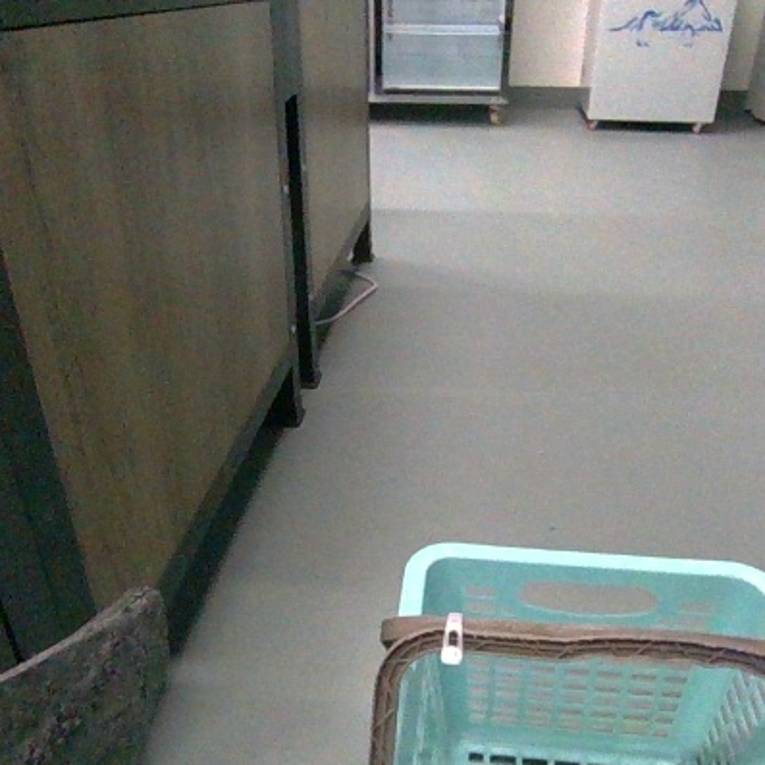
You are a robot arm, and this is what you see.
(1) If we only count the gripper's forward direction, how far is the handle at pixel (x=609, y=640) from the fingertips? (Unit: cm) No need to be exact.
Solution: ~20 cm
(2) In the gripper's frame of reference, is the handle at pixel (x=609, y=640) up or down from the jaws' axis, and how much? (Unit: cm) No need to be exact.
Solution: 21 cm down
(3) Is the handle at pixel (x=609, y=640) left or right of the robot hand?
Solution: Right
